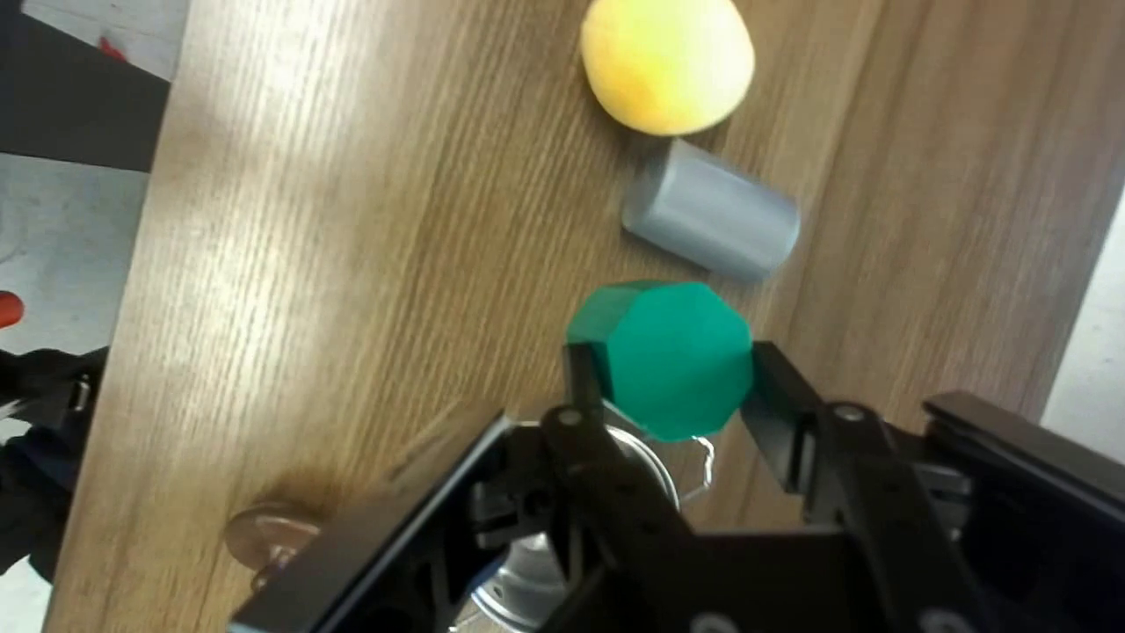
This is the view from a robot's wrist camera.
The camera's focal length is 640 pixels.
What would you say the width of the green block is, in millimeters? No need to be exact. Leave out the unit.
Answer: 51
